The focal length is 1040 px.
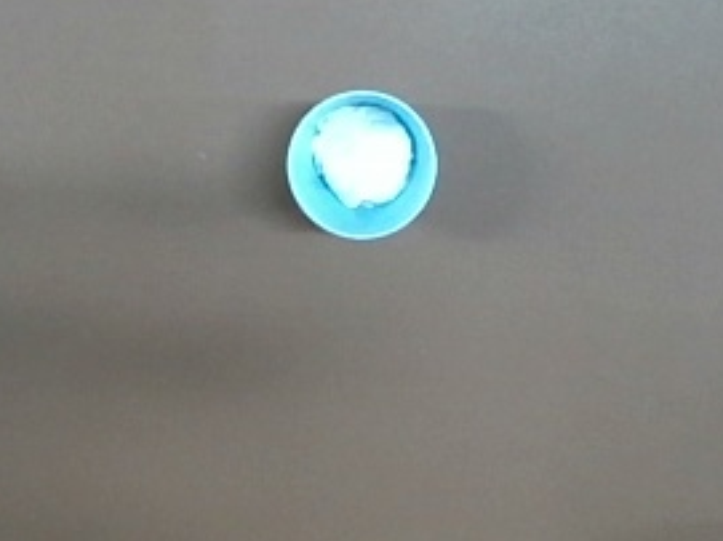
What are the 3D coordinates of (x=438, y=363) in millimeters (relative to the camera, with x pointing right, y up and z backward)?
(46, -56, -635)

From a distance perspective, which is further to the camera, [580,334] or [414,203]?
[580,334]

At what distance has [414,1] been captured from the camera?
58.9 cm

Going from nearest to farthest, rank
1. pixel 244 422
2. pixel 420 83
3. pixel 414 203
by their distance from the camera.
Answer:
pixel 414 203 < pixel 420 83 < pixel 244 422

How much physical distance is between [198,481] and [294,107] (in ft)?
0.798

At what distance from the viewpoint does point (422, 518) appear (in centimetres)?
65.7

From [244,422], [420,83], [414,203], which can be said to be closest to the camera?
[414,203]

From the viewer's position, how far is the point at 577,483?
0.650 m

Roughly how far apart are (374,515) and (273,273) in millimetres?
168

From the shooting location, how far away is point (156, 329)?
0.634 metres

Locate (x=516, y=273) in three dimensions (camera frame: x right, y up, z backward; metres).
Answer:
(0.092, -0.001, -0.622)

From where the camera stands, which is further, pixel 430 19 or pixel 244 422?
pixel 244 422

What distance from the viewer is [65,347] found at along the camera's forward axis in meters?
0.637

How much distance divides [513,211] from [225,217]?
171mm

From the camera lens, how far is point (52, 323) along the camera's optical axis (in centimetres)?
63.4

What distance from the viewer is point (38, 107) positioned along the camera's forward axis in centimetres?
60.5

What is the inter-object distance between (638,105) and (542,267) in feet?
0.359

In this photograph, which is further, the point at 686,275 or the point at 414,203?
the point at 686,275

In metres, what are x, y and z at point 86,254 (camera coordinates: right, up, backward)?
(-0.168, 0.010, -0.624)

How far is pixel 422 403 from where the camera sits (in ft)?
2.103

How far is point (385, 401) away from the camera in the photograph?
641mm

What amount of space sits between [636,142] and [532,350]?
0.452 feet

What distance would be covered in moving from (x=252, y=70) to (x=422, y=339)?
0.627ft
